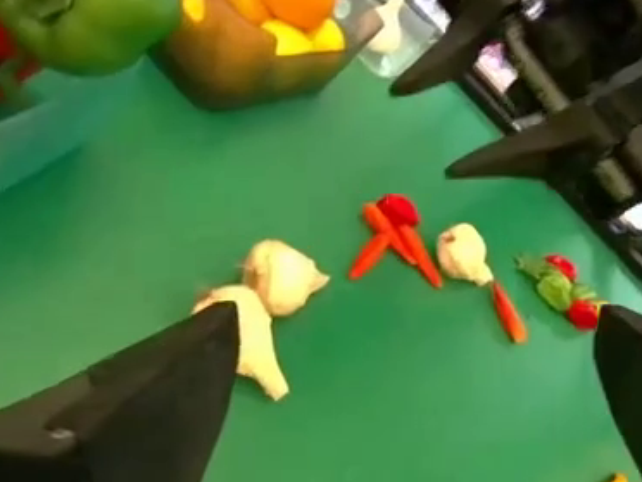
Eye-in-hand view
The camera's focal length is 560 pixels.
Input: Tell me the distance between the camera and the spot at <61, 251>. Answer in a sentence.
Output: Looking through the camera, the spot at <61, 251> is about 28 cm away.
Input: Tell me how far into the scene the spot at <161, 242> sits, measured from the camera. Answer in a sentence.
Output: The camera is separated from the spot at <161, 242> by 32 cm.
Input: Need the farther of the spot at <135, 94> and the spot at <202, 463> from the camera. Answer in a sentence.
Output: Out of the spot at <135, 94> and the spot at <202, 463>, the one further from the camera is the spot at <135, 94>.
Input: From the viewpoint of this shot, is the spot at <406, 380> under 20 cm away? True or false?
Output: False.
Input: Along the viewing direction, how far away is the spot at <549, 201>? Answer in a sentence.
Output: Judging by eye, the spot at <549, 201> is 69 cm from the camera.
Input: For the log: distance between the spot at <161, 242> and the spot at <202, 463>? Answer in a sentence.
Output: The spot at <202, 463> lies at a distance from the spot at <161, 242> of about 24 cm.
